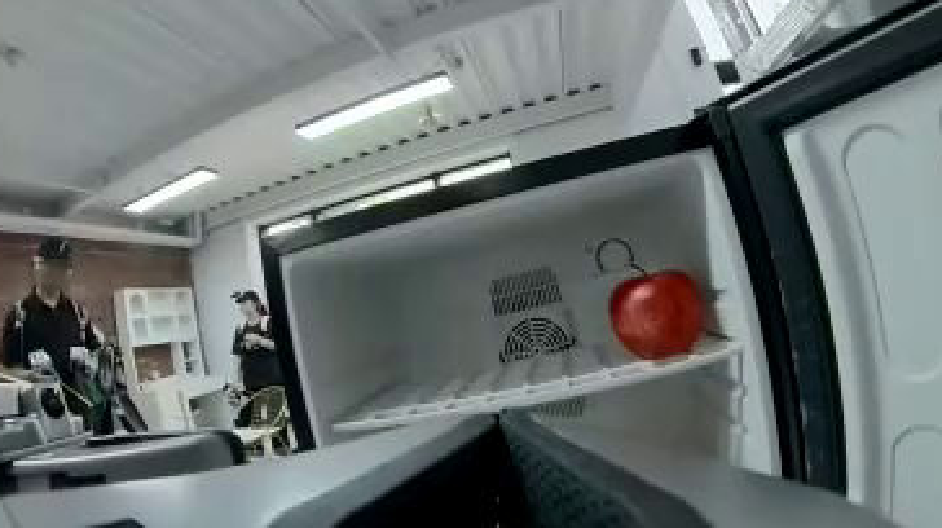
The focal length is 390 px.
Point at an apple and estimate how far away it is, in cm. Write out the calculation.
Position in the image: (661, 317)
Edges: (612, 328), (702, 305)
Apparent size = sqrt((702 - 612)**2 + (328 - 305)**2) = 93 px
Real size ~ 7.5 cm
Depth = focal length * real size / apparent size = 390 * 7.5 / 93 = 31.5 cm
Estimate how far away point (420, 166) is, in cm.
395.5
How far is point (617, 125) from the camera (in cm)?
379.2
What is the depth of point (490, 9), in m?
2.18
